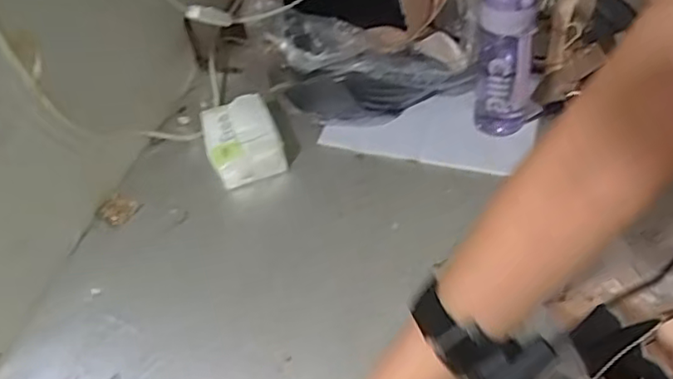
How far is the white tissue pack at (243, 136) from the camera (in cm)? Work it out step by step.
Edges: (236, 97), (268, 177)
Actual size ≈ 12.3 cm
Size in the image = sqrt((268 - 236)^2 + (177 - 97)^2) = 86 px
Focal length ≈ 620 px
Distance from the camera = focal length * actual size / size in the image = 620 * 12.3 / 86 = 88.7 cm
